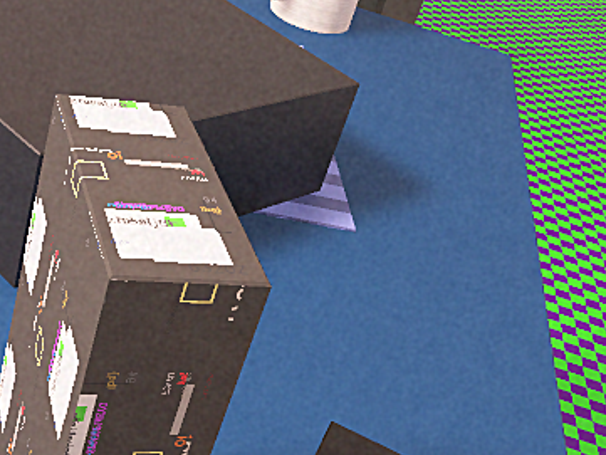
**How do point x=455, y=313 and the box at x=113, y=375 compare, which is closer to the camera?
1. point x=455, y=313
2. the box at x=113, y=375**
2. the box at x=113, y=375

**Estimate how far from the lens point x=328, y=180 is.
1. 0.362 m
2. 1.263 m
3. 0.677 m
4. 2.357 m**
3. 0.677 m

**how much behind point x=56, y=405 is point x=252, y=170
1. 0.067 m
2. 0.031 m
3. 0.307 m
4. 0.143 m**
3. 0.307 m

**How much is the distance from the box at x=113, y=375 to point x=69, y=156?
1. 0.065 m
2. 0.100 m**
1. 0.065 m

**I'm wondering how far point x=455, y=313 is from point x=252, y=170.
1. 0.138 m
2. 0.272 m**
1. 0.138 m

**What's the range from the camera to point x=309, y=190?
1. 0.650 m
2. 1.063 m**
1. 0.650 m

**What distance is point x=519, y=259 from the camera at?
1. 0.083 m
2. 0.333 m
3. 0.667 m
4. 0.166 m**
3. 0.667 m

**Are the camera and point x=69, y=156 separated by more than 0.4 m?
1. Yes
2. No**
2. No

